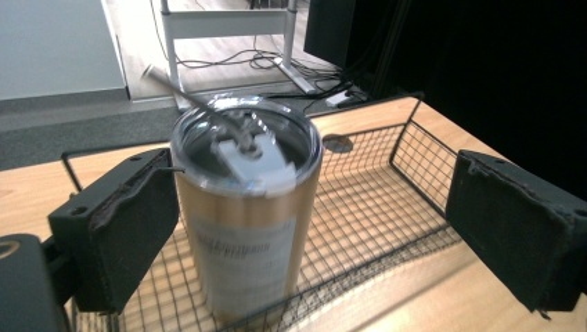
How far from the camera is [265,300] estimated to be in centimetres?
21.3

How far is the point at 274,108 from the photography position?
20.4 cm

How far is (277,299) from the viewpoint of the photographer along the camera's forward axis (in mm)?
220

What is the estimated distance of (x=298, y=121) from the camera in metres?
0.19
